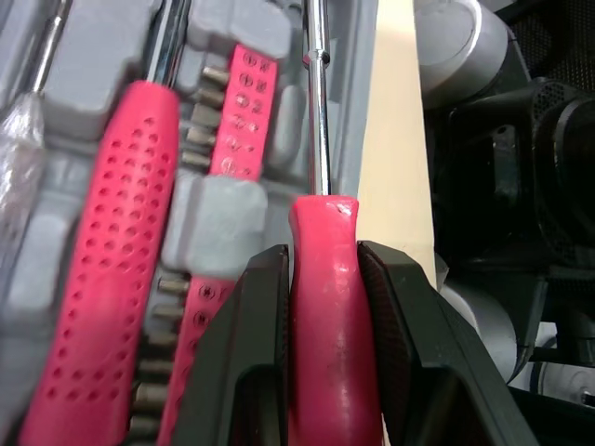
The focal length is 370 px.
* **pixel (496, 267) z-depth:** 264 millimeters
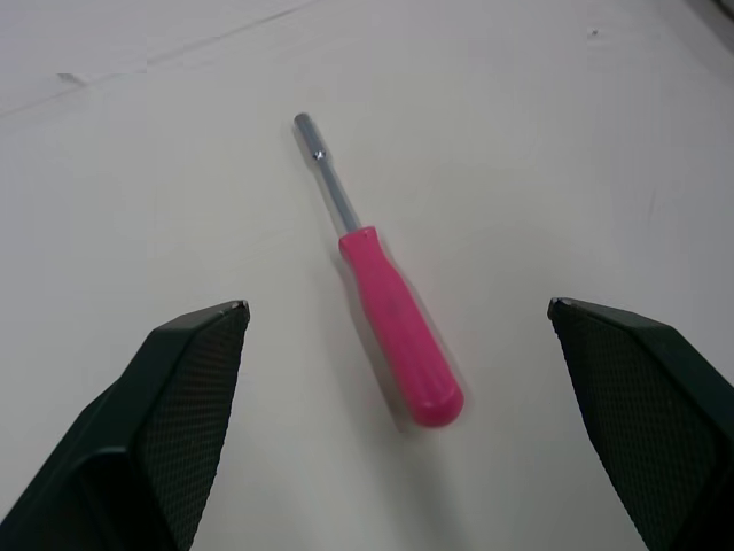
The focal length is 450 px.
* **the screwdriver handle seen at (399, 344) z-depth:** 164 millimeters
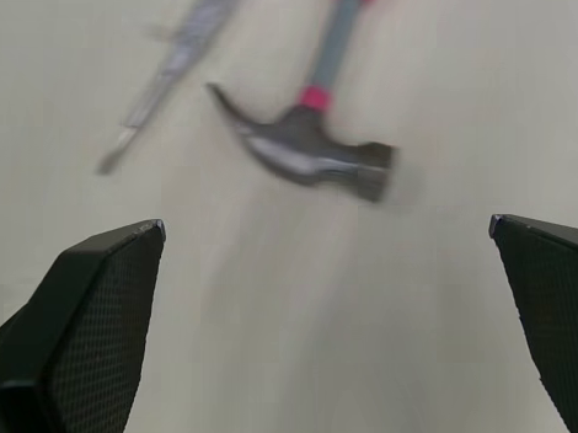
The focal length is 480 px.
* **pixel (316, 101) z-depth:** 183 millimeters
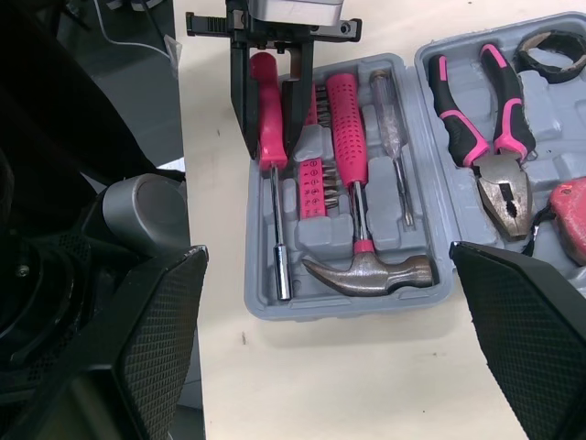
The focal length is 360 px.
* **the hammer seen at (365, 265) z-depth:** 218 millimeters
